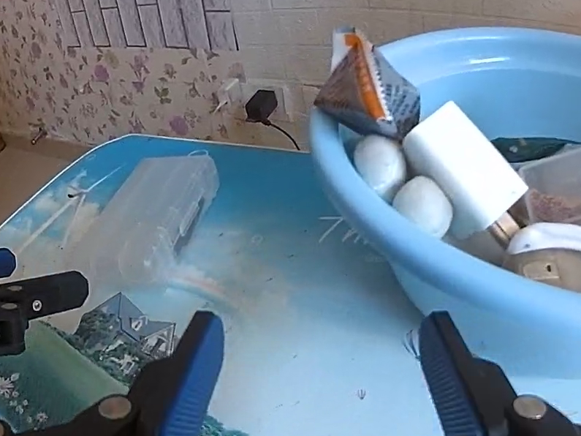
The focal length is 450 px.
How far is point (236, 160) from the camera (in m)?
0.36
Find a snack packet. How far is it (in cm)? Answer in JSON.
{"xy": [365, 93], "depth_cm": 16.2}
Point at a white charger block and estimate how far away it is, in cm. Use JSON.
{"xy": [446, 149], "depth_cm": 15.4}
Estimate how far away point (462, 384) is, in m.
0.08
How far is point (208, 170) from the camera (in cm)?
31.1
